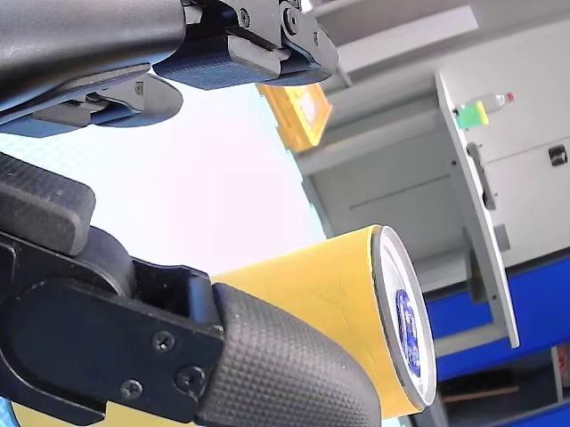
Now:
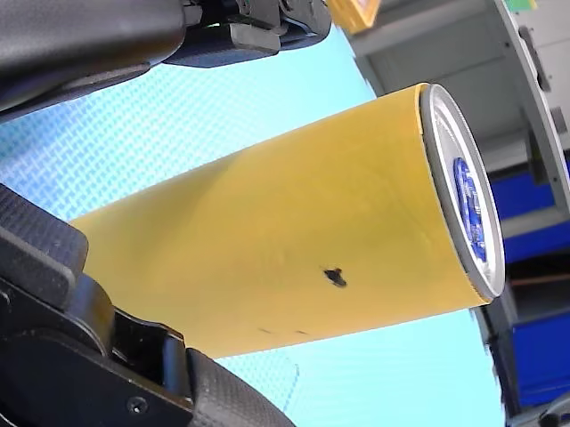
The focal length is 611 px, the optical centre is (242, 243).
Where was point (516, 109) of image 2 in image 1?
[458, 228]
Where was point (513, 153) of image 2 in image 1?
[452, 273]
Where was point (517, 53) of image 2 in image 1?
[464, 171]
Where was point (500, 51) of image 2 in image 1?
[445, 169]
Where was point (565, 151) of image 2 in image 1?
[507, 269]
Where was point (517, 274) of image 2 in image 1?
[451, 391]
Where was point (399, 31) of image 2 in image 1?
[344, 150]
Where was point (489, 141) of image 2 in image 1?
[428, 261]
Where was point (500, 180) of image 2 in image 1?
[439, 299]
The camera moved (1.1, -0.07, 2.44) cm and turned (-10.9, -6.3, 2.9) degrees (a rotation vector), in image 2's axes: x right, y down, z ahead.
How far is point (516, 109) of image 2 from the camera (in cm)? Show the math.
Match in image 1: (458, 228)
Lens distortion: too large to triangulate
Depth by eye ≈ 231.0 cm
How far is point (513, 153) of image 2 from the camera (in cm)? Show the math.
Match in image 1: (452, 273)
Lens distortion: too large to triangulate
Depth by eye ≈ 243.8 cm
